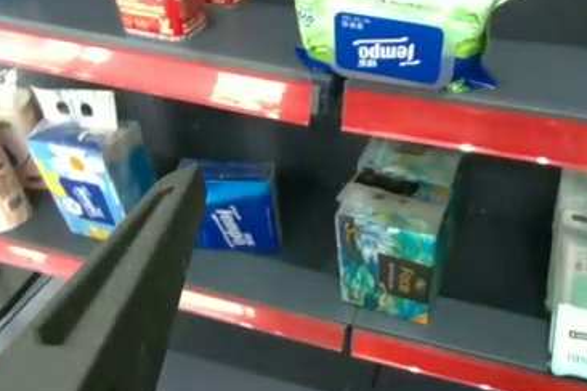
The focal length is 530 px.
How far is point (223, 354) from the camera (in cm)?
111.8
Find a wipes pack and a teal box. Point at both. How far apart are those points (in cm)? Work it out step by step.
Wipes pack: pixel (392, 16), depth ~ 43.6 cm
Teal box: pixel (95, 167), depth ~ 75.9 cm
Gap in the image plane ~ 42.3 cm
Depth gap = 75.9 - 43.6 = 32.3 cm
Total distance = sqrt(gap in the image plane**2 + depth gap**2) = sqrt(42.3**2 + 32.3**2) = 53.2 cm
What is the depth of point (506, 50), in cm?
54.5
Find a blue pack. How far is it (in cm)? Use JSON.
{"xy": [241, 209], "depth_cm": 79.7}
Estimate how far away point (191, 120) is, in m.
0.955
